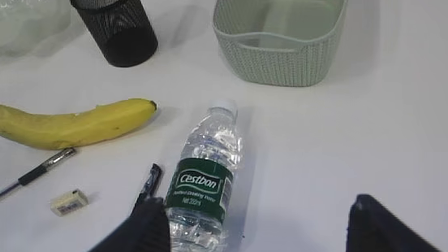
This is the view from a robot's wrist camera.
Query: Is the banana beyond where the jaws end up after a 70 cm advance along their pointing direction? Write 1 for yes and 0 for no.
Result: 0
Query: I need to line up with the banana. How far sideways? I need it in cm. Use signs: + is right.
Result: -20.9
Query: What's the left-right separation from the fingertips to the bottle? I need it in cm. Positive means right.
Result: -4.7
Query: Compute the distance between the fingertips and the pale eraser. I need it in cm.
Result: 36.8
Query: How far forward until the jaws are level with the bottle? I need it in cm.
Result: 21.7
